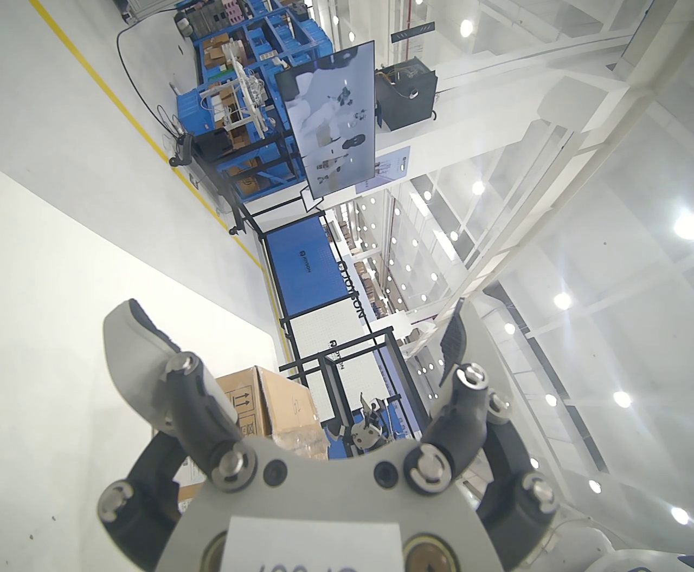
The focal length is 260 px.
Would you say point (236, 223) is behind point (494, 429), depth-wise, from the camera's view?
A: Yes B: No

A

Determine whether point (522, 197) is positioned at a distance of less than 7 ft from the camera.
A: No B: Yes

A

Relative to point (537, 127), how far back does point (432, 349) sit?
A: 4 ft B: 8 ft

B

